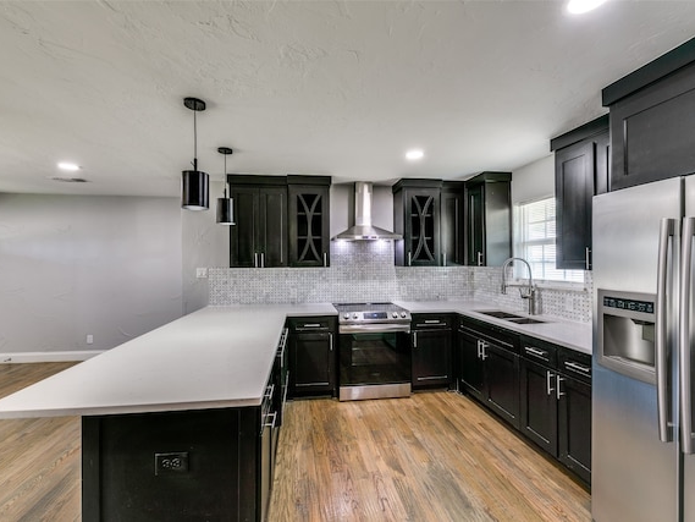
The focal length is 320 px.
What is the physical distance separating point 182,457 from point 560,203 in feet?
9.96

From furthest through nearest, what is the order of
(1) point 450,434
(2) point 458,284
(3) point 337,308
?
(2) point 458,284, (3) point 337,308, (1) point 450,434

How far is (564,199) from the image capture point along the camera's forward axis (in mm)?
2616

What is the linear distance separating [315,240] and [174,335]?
76.2 inches

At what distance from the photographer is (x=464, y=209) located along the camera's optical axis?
160 inches

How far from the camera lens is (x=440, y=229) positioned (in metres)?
4.08

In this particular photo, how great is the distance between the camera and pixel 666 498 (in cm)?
141

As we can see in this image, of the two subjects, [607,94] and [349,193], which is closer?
[607,94]

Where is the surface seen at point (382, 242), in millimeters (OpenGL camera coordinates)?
(461, 240, -4296)

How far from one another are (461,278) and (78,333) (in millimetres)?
5738

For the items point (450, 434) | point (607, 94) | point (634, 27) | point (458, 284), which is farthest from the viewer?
point (458, 284)

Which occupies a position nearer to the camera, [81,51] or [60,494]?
[81,51]

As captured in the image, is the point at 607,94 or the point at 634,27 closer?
the point at 634,27

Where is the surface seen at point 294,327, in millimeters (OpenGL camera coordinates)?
(-562, -701, -3408)

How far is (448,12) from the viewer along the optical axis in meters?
1.27

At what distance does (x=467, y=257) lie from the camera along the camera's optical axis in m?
3.98

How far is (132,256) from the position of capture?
192 inches

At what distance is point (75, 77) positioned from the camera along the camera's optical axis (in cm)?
166

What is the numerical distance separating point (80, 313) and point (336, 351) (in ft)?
13.7

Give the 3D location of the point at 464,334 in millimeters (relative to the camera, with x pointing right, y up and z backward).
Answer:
(1260, -794, -3536)

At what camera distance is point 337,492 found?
81.4 inches

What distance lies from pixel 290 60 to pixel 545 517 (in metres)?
2.84

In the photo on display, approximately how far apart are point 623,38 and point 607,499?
2216 mm
